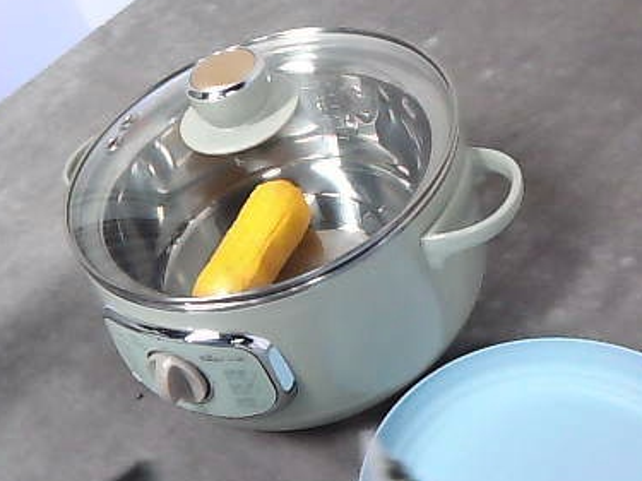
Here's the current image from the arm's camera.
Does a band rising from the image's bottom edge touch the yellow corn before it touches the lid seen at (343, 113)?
yes

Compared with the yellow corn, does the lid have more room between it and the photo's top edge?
no

